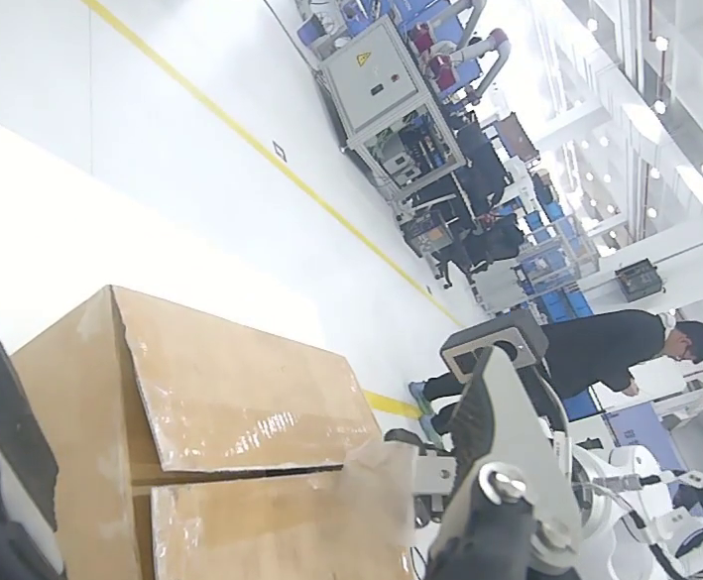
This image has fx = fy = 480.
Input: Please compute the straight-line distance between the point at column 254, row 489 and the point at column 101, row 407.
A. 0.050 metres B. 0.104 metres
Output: B
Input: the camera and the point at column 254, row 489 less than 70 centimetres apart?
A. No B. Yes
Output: B
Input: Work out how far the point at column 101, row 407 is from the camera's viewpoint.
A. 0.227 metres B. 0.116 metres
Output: A
